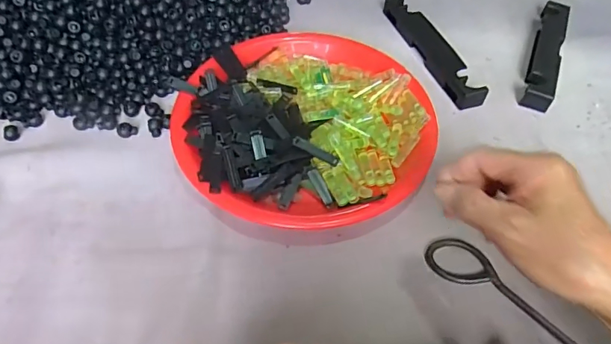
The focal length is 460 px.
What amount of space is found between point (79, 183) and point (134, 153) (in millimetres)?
57

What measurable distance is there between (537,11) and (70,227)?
24.52 inches

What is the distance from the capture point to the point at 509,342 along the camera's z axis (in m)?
0.349

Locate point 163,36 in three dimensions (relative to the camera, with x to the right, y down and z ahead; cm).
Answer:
(-16.0, -15.3, 52.3)

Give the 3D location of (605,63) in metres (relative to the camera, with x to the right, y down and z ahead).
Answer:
(0.359, -0.130, 0.549)

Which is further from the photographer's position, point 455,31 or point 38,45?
point 455,31

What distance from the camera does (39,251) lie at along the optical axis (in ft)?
1.299

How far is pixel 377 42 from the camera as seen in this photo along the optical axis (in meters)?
0.590

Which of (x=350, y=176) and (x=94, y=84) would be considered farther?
(x=94, y=84)

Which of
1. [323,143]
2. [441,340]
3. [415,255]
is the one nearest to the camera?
[441,340]

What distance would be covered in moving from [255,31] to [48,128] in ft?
0.844

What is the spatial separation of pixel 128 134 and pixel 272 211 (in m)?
0.178

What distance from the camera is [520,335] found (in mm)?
353

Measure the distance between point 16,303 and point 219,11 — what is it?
0.364 meters

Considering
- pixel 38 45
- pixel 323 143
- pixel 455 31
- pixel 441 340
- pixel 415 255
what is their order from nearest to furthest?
pixel 441 340, pixel 415 255, pixel 323 143, pixel 38 45, pixel 455 31

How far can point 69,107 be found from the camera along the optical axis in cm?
48.7

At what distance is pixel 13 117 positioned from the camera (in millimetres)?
478

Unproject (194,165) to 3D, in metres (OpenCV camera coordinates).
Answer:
(-0.101, -0.006, 0.421)

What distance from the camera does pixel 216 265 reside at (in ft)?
1.273

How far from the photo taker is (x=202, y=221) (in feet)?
1.355

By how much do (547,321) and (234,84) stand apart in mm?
357

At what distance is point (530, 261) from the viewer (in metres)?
0.262

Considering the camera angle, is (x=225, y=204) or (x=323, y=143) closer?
(x=225, y=204)
